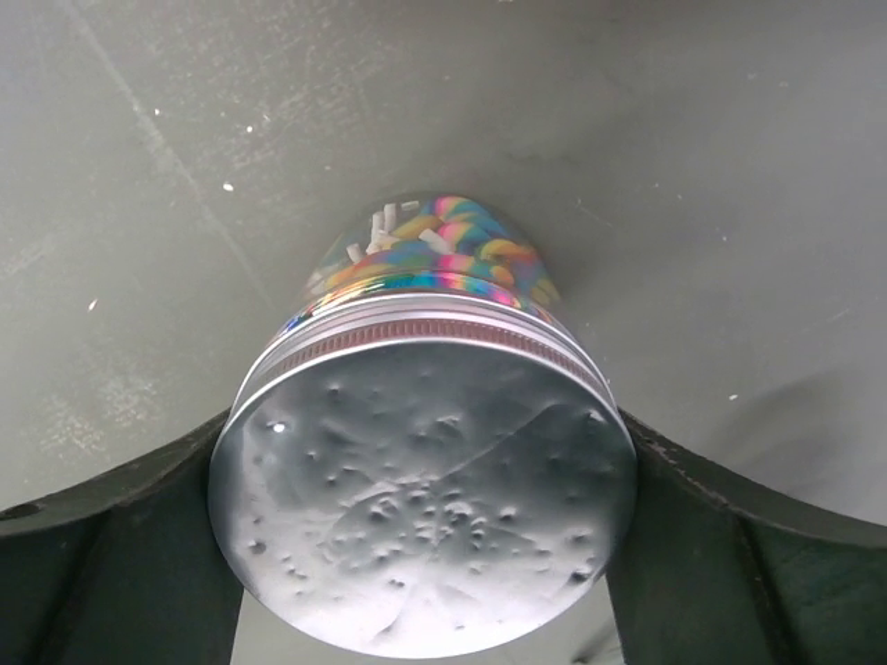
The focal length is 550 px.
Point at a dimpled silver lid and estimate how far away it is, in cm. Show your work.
Pixel: (423, 470)
Edges: (213, 459), (632, 505)
Size in pixels = √((632 − 213)² + (505 − 459)²) = 422 px
Actual size ≈ 8.1 cm
Distance from the camera = focal length × actual size ÷ size in pixels = 550 × 8.1 ÷ 422 = 10.6 cm
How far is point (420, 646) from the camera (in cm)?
12.2
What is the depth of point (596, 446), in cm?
10.0
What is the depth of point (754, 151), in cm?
17.6
